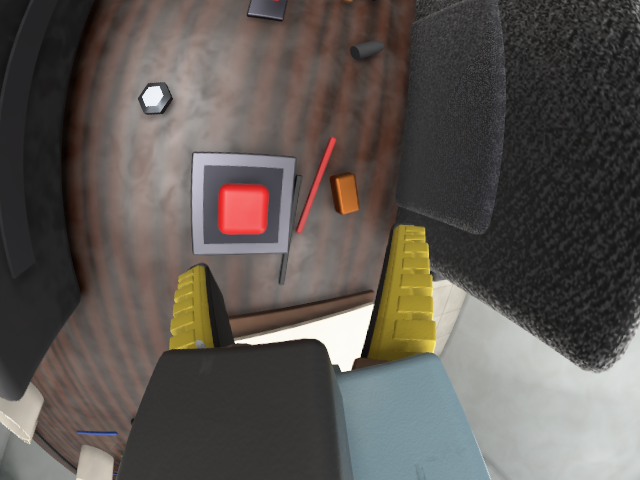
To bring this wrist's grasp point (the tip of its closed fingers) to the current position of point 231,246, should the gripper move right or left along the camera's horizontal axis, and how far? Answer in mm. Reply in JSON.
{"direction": "left", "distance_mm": 97}

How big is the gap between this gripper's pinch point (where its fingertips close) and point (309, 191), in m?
0.204

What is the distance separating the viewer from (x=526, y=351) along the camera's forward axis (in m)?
1.307

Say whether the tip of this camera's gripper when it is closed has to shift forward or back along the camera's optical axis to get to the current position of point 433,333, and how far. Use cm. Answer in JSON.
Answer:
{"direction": "back", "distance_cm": 7.8}

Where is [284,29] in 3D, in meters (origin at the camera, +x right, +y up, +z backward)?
(-0.047, 0.280, -0.239)

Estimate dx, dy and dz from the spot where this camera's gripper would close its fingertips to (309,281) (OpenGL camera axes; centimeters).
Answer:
(-0.5, -5.0, -23.6)

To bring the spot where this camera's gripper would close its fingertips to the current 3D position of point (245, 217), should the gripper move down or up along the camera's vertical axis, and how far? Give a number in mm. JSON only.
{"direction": "up", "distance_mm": 38}

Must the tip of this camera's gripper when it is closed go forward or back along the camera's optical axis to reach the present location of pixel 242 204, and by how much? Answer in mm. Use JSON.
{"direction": "forward", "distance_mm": 106}

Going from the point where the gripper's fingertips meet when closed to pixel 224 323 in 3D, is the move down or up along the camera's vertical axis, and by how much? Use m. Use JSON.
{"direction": "down", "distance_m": 0.026}

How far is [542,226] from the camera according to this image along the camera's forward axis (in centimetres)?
17.2

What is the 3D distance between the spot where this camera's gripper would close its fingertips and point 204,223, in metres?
0.180

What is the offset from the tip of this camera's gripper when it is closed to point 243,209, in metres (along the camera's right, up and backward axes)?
(-0.069, 0.047, -0.108)

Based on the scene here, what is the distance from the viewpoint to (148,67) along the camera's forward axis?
0.196 metres

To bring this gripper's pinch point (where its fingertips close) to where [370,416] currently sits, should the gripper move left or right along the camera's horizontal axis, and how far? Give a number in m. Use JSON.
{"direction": "right", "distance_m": 0.022}

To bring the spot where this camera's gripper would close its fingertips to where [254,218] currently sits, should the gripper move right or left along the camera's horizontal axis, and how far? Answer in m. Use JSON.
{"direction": "left", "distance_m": 0.059}

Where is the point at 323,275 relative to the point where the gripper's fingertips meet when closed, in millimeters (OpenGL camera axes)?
(17, -41, -241)

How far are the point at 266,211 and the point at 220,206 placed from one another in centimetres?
5.1

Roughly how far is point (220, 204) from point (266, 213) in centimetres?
5.2

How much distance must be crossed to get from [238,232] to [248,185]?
52mm

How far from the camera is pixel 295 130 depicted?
0.969 feet
